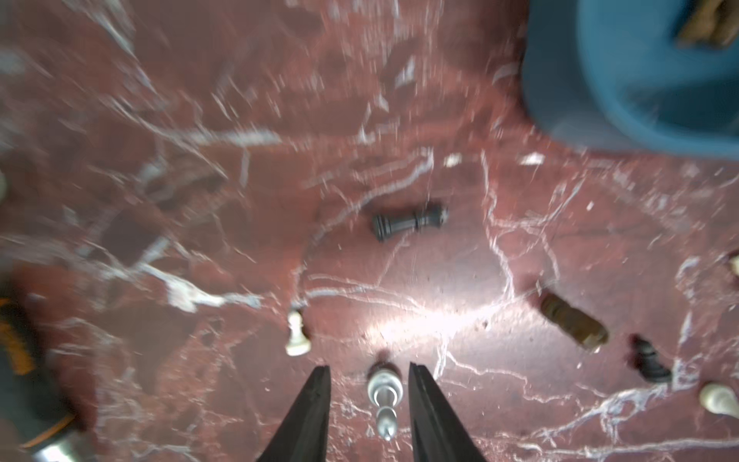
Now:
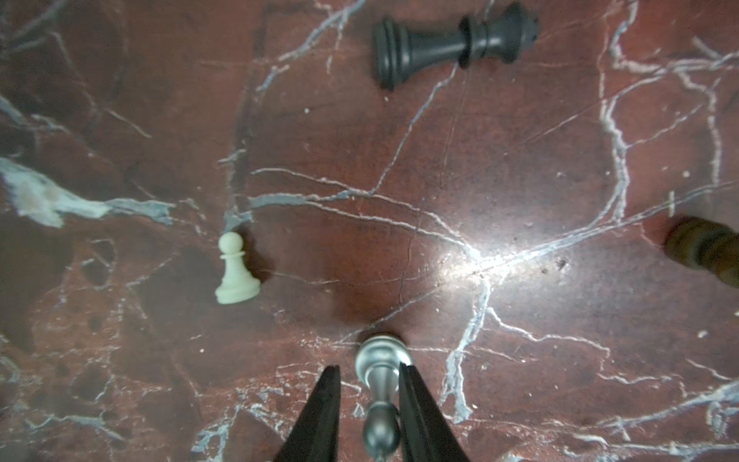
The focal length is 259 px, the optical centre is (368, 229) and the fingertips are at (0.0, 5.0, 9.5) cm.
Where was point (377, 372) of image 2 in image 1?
[381, 391]
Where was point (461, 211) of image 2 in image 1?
[424, 296]
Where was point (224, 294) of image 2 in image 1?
[289, 349]
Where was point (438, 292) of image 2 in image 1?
[416, 344]
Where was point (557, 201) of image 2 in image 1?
[476, 289]
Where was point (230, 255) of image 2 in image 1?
[294, 325]
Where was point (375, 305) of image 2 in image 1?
[378, 353]
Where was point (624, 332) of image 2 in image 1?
[532, 366]
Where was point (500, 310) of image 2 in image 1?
[454, 354]
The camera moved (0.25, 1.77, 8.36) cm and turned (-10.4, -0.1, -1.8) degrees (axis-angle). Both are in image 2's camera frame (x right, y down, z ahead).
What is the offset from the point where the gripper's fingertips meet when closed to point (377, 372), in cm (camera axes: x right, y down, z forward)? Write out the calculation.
Same point in image 1: (381, 391)
Lens distortion: small, but non-square pixels can throw off triangulation
Depth ≈ 10.4 cm
Right of the camera ≈ 0.3 cm
Down from the camera ≈ 5.4 cm
From the fingertips = (right, down, depth) − fingertips = (0.3, 5.4, 10.4) − (0.0, 5.0, 9.5) = (0.3, 0.4, 0.9) cm
Between the fingers? maybe
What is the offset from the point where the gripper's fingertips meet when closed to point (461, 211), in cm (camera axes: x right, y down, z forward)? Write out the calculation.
Same point in image 1: (424, 296)
Lens distortion: small
Without the rotation = (424, 296) rotated by (10.4, 0.1, 1.8) degrees = (421, 249)
Parallax in x = 421 − 461 = -40 px
Pixels from centre = 421 − 368 = 53 px
Depth = (focal length × move right − pixels from centre × move ahead) / parallax = (259 × 0.25 − 53 × 8.36) / (-40) = (64.75 − 443.08) / (-40) = -378.33 / (-40) = 9.5 cm
Right of the camera = (x − centre x) × depth / focal length = (461 − 368) × 9.5 / 259 = 3.4 cm
Down from the camera = (y − centre y) × depth / focal length = (211 − 229) × 9.5 / 259 = -0.7 cm
From the fingertips = (right, down, depth) − fingertips = (3.4, -0.7, 9.5) − (0.0, 5.0, 9.5) = (3.4, -5.7, 0.0) cm
Between the fingers? no
